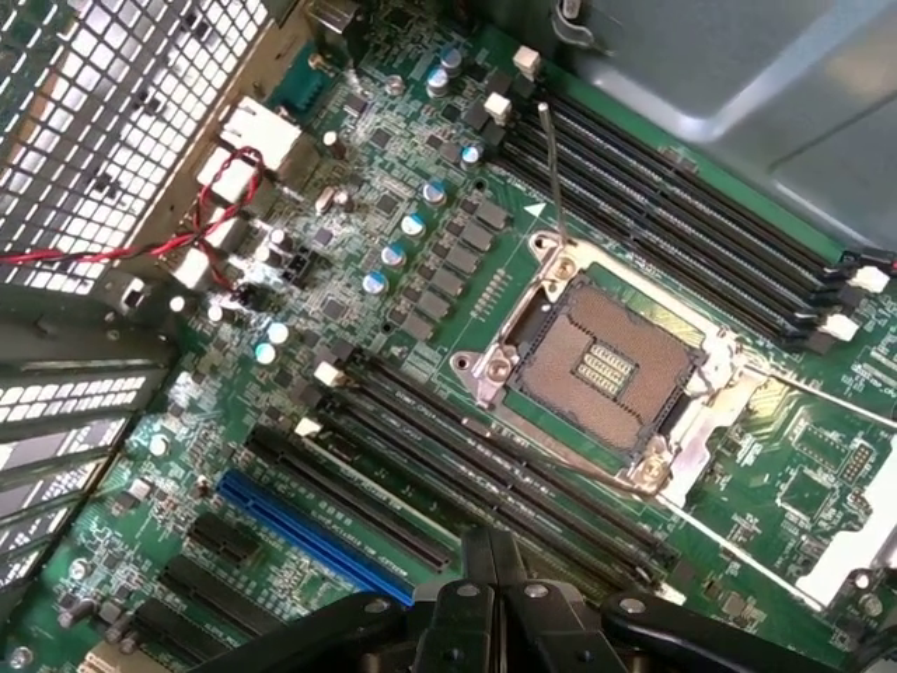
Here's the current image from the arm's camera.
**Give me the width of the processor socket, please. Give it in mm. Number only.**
58

